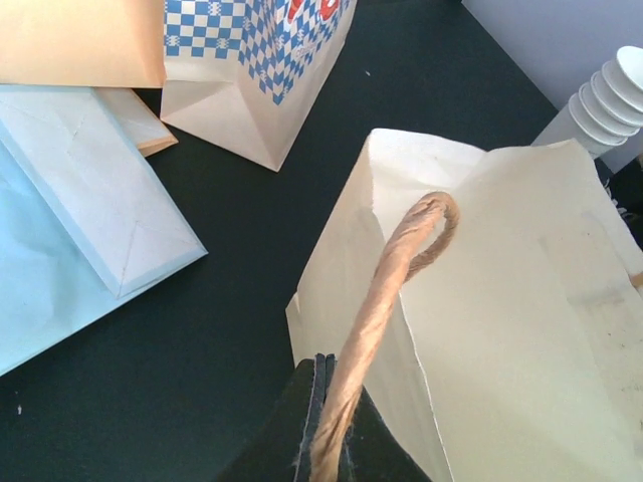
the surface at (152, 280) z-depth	34.4 cm
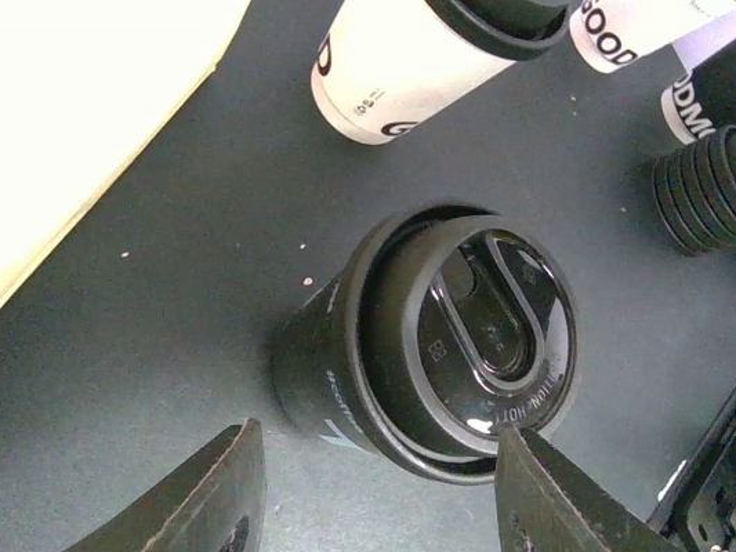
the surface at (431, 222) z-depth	16.8 cm
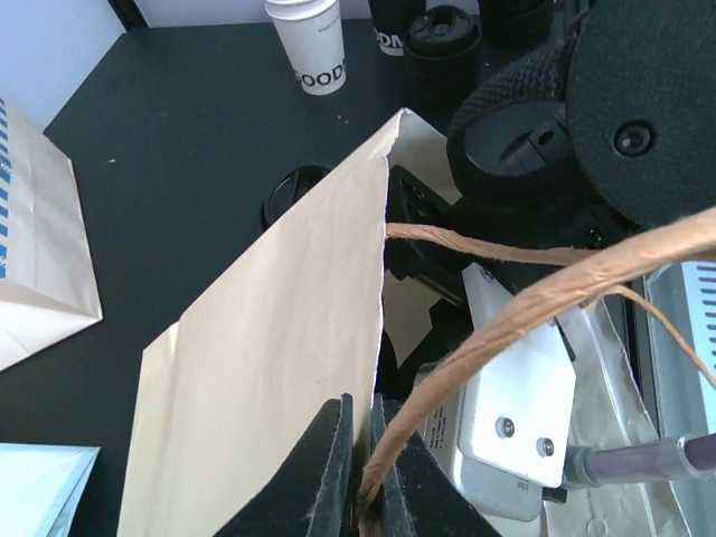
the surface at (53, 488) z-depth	33.7 cm
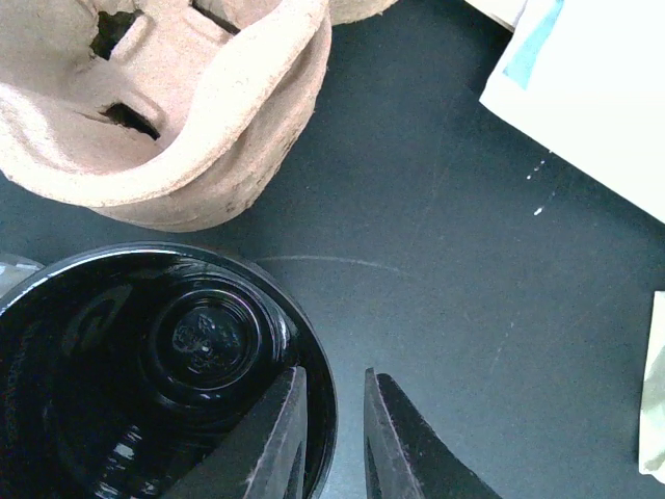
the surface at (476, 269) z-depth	23.0 cm
